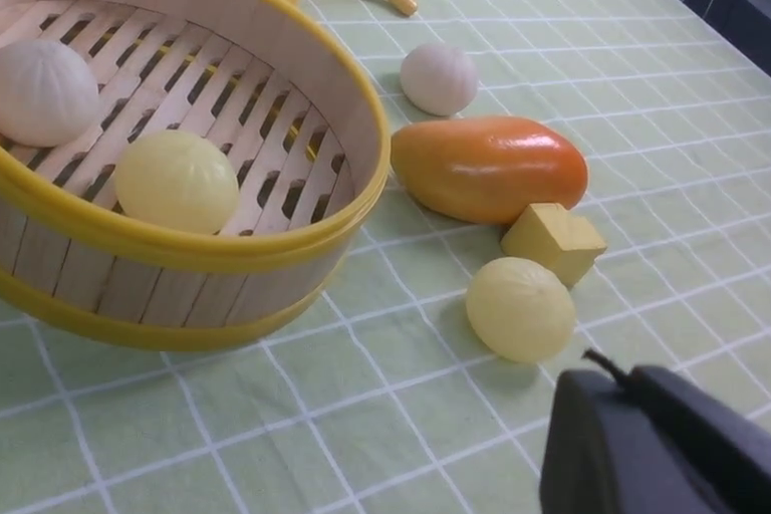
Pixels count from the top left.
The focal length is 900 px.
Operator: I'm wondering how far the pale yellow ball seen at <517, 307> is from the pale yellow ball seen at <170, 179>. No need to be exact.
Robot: I get 19 centimeters.
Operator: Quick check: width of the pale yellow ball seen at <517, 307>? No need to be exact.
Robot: Somewhere near 6 centimeters.
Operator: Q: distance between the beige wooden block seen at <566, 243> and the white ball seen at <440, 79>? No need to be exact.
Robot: Best guess: 15 centimeters.
